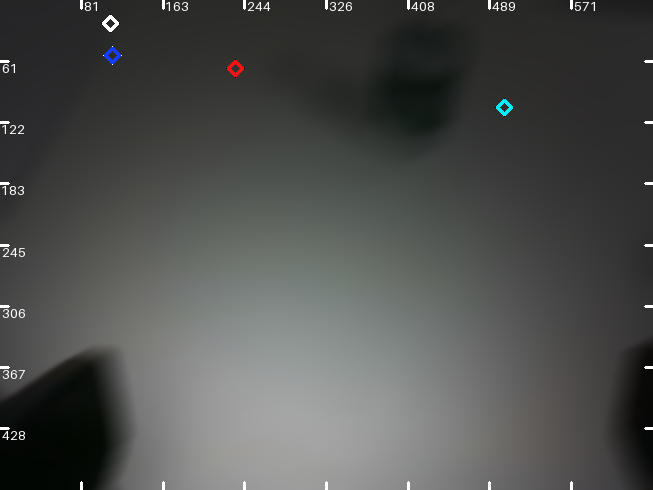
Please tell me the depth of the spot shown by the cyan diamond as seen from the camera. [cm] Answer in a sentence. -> From the look of it, the spot shown by the cyan diamond is 49.7 cm from the camera.
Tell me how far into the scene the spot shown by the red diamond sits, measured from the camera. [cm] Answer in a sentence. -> The spot shown by the red diamond sits 51.5 cm from the camera.
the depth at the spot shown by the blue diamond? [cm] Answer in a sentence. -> The distance between the lens and the spot shown by the blue diamond is 52.0 cm.
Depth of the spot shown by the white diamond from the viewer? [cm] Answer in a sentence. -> The camera sees the spot shown by the white diamond at a depth of 53.4 cm.
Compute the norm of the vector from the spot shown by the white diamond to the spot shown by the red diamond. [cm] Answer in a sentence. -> The direct distance between the spot shown by the white diamond and the spot shown by the red diamond works out to 11.9 cm.
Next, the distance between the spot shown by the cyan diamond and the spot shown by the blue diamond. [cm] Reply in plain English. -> Straight-line distance, the spot shown by the cyan diamond to the spot shown by the blue diamond: 32.5 cm.
